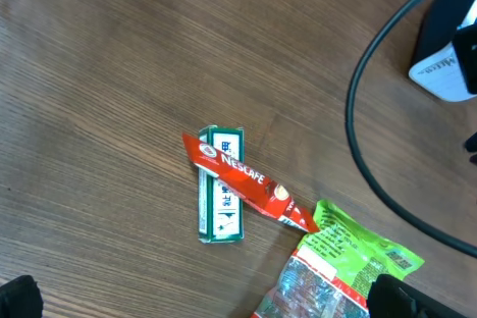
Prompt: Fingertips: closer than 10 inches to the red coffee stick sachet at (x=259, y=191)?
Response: Yes.

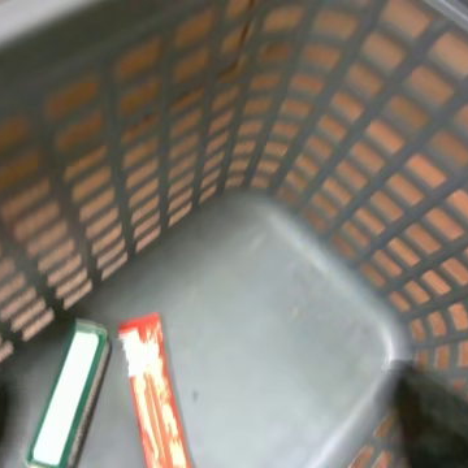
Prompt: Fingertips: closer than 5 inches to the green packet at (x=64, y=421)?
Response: No.

